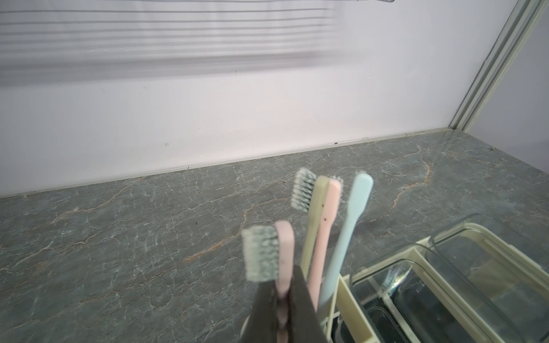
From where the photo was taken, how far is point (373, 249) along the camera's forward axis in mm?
268

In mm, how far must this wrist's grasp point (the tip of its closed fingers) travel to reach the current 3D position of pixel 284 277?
25

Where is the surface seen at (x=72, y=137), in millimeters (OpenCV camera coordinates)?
(-370, -54, 349)

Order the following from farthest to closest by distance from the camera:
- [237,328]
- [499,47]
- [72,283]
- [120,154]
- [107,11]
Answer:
[499,47], [120,154], [107,11], [72,283], [237,328]

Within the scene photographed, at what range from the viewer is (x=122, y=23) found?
0.287m

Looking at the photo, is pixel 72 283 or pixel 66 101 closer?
pixel 72 283

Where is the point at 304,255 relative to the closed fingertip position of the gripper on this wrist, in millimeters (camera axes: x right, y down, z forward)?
(15, -5, 12)

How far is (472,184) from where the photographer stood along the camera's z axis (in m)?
0.367

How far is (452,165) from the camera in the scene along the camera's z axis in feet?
1.358

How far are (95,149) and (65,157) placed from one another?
5.5 cm

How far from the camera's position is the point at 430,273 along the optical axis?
14.9cm

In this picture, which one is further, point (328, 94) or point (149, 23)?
point (328, 94)

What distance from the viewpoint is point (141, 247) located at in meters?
0.269

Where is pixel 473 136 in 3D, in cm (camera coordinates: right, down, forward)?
(51.5, -7.9, 50.4)

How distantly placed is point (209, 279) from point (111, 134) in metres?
0.322

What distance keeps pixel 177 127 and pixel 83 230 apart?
212 mm

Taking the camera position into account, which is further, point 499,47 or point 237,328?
point 499,47

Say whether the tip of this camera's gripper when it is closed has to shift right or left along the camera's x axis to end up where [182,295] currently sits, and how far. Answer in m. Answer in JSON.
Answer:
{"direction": "left", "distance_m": 0.110}

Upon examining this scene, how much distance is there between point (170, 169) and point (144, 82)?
0.156 metres

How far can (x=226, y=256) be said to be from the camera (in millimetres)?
259

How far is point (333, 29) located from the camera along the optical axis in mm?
368

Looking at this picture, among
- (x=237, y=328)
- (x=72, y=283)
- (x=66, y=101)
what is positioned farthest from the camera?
(x=66, y=101)

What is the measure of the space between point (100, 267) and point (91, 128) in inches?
9.39

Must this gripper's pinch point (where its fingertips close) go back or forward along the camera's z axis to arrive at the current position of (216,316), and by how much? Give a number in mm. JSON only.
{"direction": "forward", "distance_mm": 113}

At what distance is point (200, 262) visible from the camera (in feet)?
0.827

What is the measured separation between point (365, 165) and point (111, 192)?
0.494 m

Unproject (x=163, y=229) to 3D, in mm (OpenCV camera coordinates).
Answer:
(-171, 85, 291)
